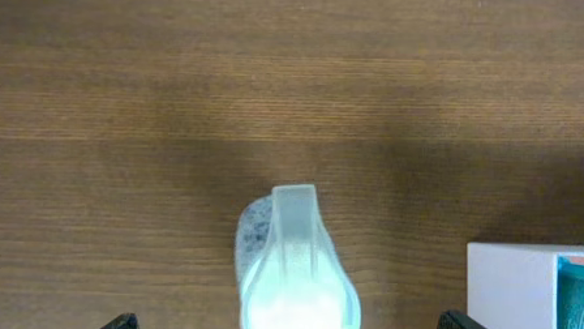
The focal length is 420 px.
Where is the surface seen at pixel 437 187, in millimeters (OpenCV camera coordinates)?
(102, 16, 295)

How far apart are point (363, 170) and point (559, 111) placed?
151 millimetres

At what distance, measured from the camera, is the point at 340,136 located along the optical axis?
29.9cm

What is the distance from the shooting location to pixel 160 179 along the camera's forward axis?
29.1 centimetres

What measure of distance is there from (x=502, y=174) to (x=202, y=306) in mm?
228

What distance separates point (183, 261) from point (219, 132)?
9.2 cm

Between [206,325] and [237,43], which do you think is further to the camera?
[237,43]

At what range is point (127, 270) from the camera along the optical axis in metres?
0.282

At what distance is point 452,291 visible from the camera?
28.6cm

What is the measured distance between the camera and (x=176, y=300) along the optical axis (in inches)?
11.01

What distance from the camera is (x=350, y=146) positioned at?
0.977 ft

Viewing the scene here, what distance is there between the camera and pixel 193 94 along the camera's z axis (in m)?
0.300

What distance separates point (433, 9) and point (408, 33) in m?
0.026

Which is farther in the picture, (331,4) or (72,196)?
(331,4)

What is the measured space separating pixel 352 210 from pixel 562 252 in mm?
129

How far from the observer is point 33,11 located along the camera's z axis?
0.305m

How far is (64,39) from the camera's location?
0.303 meters

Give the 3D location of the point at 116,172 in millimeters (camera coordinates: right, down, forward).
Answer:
(-120, 6, 291)

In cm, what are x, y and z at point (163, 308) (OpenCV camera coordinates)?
(-8.6, 9.6, 27.9)

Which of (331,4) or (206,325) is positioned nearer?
(206,325)

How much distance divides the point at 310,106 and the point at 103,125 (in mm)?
145
